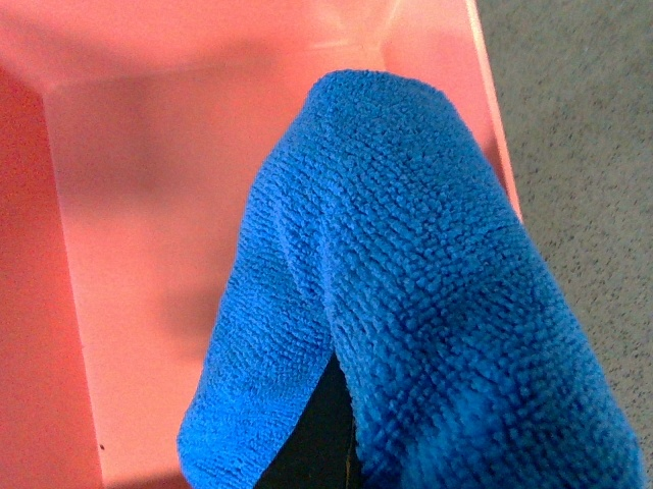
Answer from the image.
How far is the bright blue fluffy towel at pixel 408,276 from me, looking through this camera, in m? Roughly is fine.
0.07
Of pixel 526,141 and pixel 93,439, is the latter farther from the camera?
no
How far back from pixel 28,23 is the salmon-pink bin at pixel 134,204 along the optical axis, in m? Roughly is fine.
0.06
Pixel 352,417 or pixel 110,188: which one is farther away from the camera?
pixel 110,188
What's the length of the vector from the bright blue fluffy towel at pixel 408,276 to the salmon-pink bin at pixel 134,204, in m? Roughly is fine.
0.23
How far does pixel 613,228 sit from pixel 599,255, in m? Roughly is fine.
0.02
